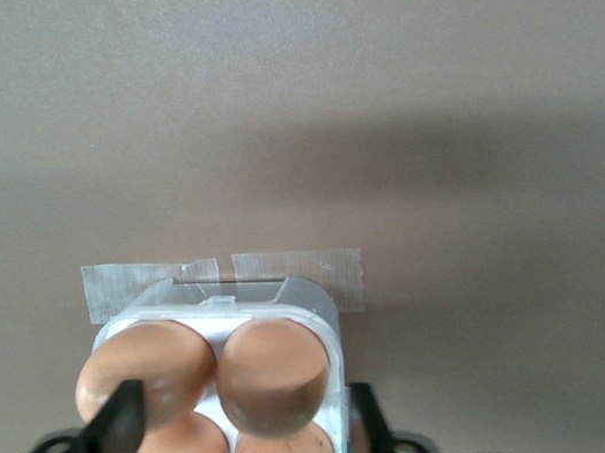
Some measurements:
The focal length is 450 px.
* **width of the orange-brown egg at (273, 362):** 3.9 cm
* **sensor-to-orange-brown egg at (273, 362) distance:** 15.6 cm
